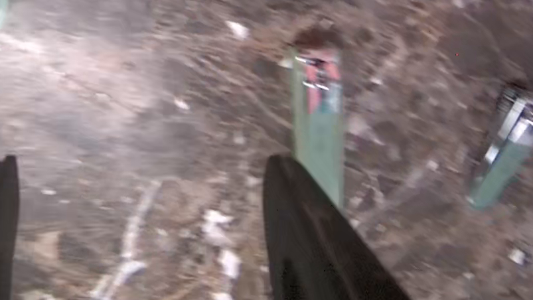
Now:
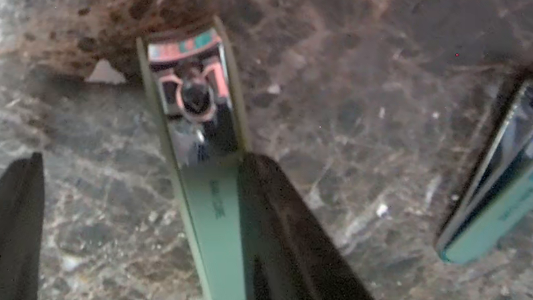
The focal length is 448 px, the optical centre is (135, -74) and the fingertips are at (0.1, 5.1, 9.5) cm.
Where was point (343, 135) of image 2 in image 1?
[412, 112]
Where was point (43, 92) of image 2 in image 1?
[258, 70]
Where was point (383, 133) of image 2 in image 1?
[433, 114]
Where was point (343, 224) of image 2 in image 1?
[409, 172]
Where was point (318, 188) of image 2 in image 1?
[396, 146]
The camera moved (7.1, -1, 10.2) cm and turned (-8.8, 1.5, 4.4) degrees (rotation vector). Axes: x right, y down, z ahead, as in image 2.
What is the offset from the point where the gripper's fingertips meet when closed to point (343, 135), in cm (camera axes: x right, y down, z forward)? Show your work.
Match in image 1: (412, 112)
Lens distortion: small
Without the rotation = (412, 112) rotated by (8.8, -1.5, -4.4) degrees = (394, 14)
Parallax in y = 14 − 135 = -121 px
Pixels from centre = 14 − (-74) = 88 px
Depth = (focal length × move down − pixels from centre × move ahead) ÷ parallax = (448 × (-1) − 88 × 10.2) ÷ (-121) = (-448 − 897.6) ÷ (-121) = -1345.6 ÷ (-121) = 11.1 cm
Right of the camera ≈ 5.2 cm
Down from the camera ≈ 4.9 cm
Offset = (right, down, depth) − fingertips = (5.2, 4.9, 11.1) − (0.1, 5.1, 9.5) = (5.1, -0.2, 1.6) cm
Is that point where the fingertips would close? no
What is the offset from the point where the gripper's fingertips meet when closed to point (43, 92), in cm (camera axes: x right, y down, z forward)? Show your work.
Match in image 1: (258, 70)
Lens distortion: small
Without the rotation = (258, 70) rotated by (8.8, -1.5, -4.4) degrees = (249, -12)
Parallax in x = 249 − 43 = 206 px
Pixels from centre = 249 − 135 = 114 px
Depth = (focal length × move right − pixels from centre × move ahead) ÷ parallax = (448 × 7.1 − 114 × 10.2) ÷ 206 = (3180.8 − 1162.8) ÷ 206 = 2018 ÷ 206 = 9.8 cm
Right of the camera ≈ -2.0 cm
Down from the camera ≈ 3.4 cm
Offset = (right, down, depth) − fingertips = (-2.0, 3.4, 9.8) − (0.1, 5.1, 9.5) = (-2.1, -1.7, 0.3) cm
Is that point where the fingertips would close? maybe
